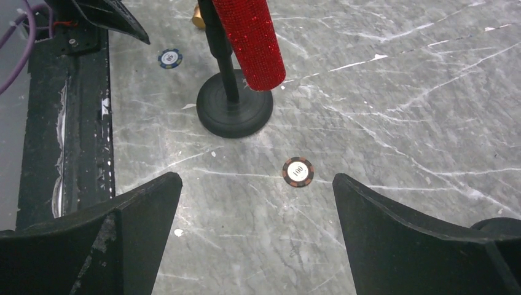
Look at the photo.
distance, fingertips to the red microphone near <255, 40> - 11.8 cm.
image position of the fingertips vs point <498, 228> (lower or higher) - Higher.
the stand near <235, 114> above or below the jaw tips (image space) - Above.
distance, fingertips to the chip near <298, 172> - 19.9 cm.
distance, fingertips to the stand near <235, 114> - 22.6 cm.
